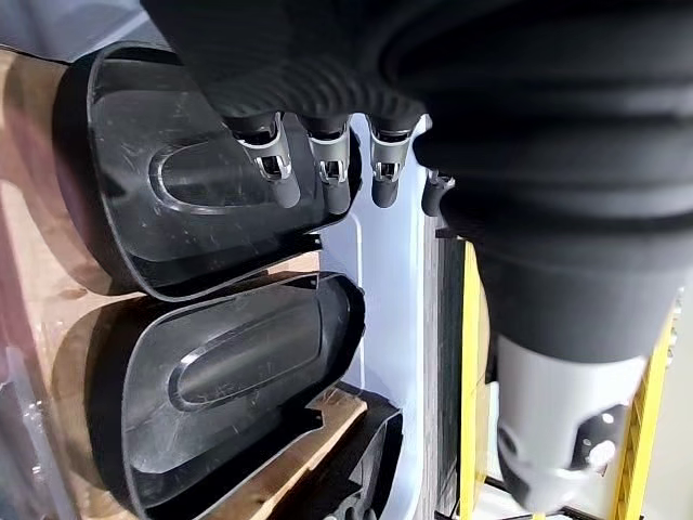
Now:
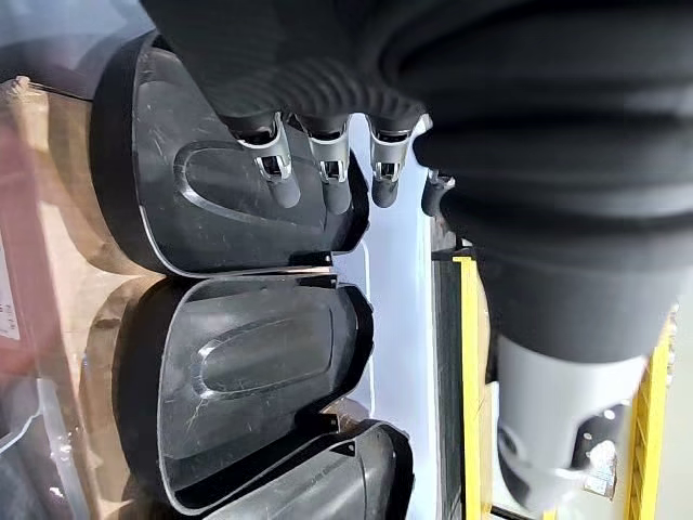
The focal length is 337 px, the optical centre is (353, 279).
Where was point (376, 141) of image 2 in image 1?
on the gripper
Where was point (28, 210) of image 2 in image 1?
out of view
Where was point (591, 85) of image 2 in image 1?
on the gripper
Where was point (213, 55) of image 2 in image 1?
on the gripper
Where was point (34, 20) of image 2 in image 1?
out of view
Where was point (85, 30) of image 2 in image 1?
out of view
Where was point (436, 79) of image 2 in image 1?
on the gripper
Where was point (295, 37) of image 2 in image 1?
on the gripper
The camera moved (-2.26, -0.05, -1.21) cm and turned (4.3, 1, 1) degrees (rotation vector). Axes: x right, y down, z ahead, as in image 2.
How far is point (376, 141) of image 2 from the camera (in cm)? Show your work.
Same point in image 1: it moves with the camera, so can't triangulate
Depth by eye ≈ 14.8 cm
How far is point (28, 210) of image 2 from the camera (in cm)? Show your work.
Same point in image 1: out of view, so can't triangulate
Depth by eye ≈ 21.0 cm
